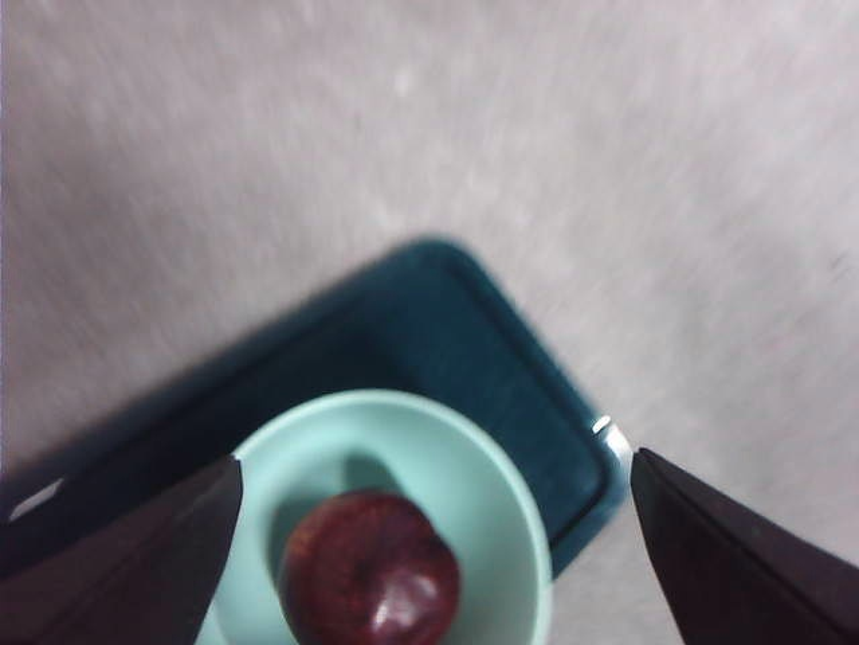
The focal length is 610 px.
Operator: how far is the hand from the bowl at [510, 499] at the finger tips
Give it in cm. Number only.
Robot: 11.8
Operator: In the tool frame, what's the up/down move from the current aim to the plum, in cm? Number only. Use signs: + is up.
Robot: -7.4
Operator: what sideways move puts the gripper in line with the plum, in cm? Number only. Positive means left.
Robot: 2.4
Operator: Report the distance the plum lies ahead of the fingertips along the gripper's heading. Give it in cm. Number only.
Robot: 5.3
